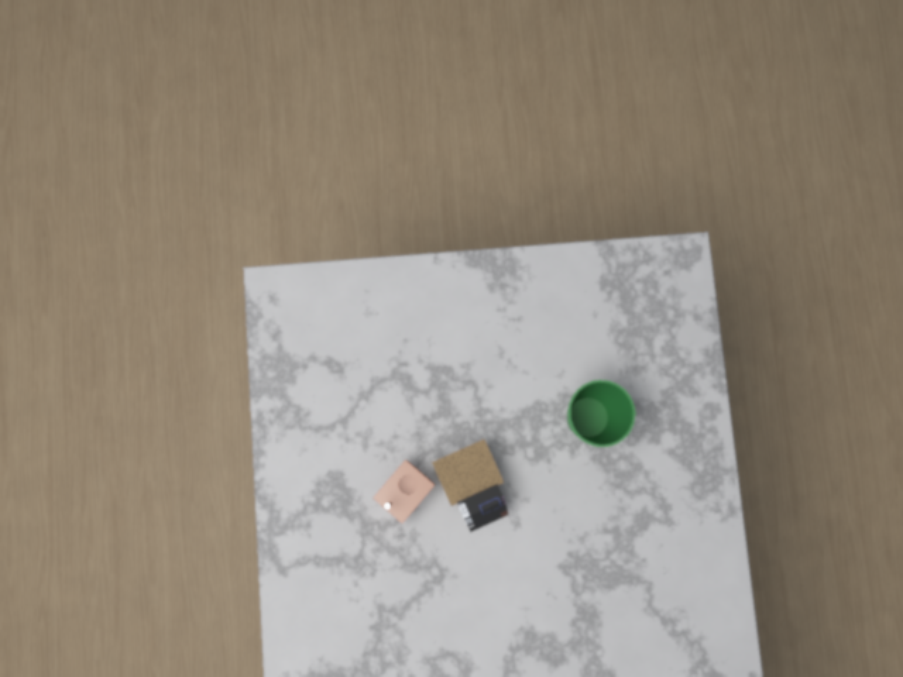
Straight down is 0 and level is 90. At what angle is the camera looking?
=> 8 degrees
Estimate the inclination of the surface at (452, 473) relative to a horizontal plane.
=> 0 degrees
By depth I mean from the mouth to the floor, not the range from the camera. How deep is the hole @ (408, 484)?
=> 1.3 centimetres
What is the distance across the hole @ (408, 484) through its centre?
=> 2.5 centimetres
